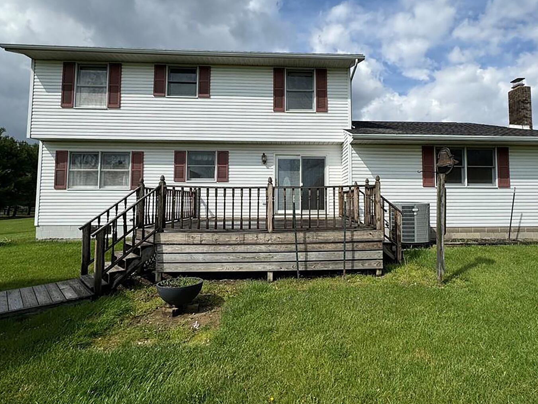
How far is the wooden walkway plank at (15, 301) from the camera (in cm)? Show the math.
Edges: (13, 289), (16, 311)
Physical size ≈ 30.8 cm
Size in pixels = sqrt((16 - 13)^2 + (311 - 289)^2) = 22 px
Focal length ≈ 300 px
Depth = focal length * physical size / size in pixels = 300 * 30.8 / 22 = 420.0 cm
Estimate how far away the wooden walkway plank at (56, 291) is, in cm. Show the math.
Edges: (49, 283), (59, 302)
Physical size ≈ 31.8 cm
Size in pixels = sqrt((59 - 49)^2 + (302 - 283)^2) = 21 px
Depth = focal length * physical size / size in pixels = 300 * 31.8 / 21 = 454.3 cm
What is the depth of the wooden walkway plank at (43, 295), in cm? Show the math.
Edges: (39, 285), (46, 304)
Physical size ≈ 30.5 cm
Size in pixels = sqrt((46 - 39)^2 + (304 - 285)^2) = 20 px
Depth = focal length * physical size / size in pixels = 300 * 30.5 / 20 = 457.5 cm
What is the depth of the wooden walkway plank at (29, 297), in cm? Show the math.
Edges: (27, 287), (31, 307)
Physical size ≈ 29.9 cm
Size in pixels = sqrt((31 - 27)^2 + (307 - 287)^2) = 20 px
Depth = focal length * physical size / size in pixels = 300 * 29.9 / 20 = 448.5 cm
